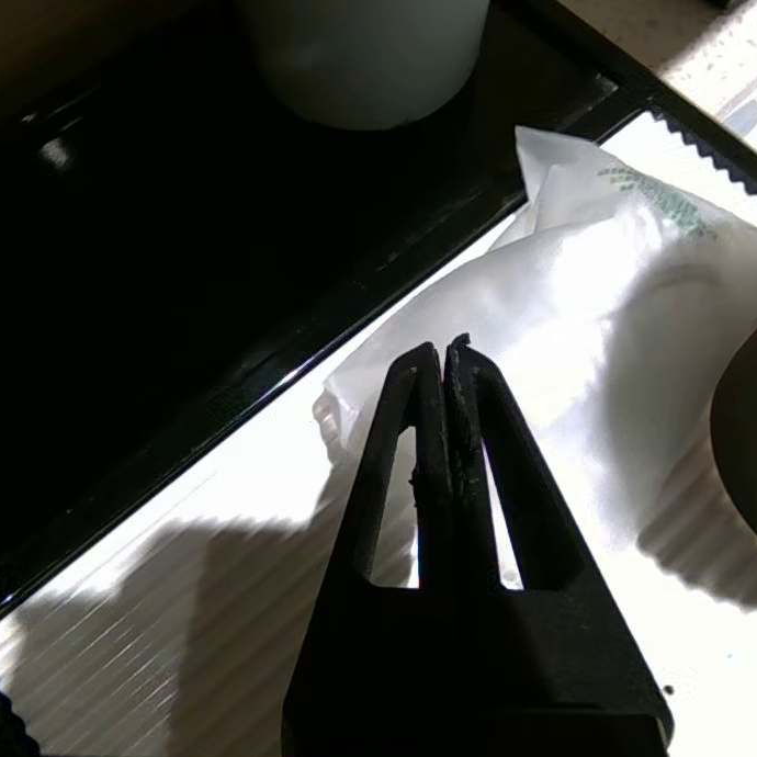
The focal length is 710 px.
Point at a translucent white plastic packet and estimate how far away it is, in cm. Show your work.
Position in the image: (613, 300)
Edges: (436, 283), (706, 427)
Apparent size = sqrt((706 - 436)**2 + (427 - 283)**2) = 306 px
Actual size ~ 6.3 cm
Depth = focal length * actual size / apparent size = 710 * 6.3 / 306 = 14.6 cm
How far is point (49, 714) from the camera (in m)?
0.132
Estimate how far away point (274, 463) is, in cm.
14.8
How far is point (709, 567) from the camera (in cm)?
13.8
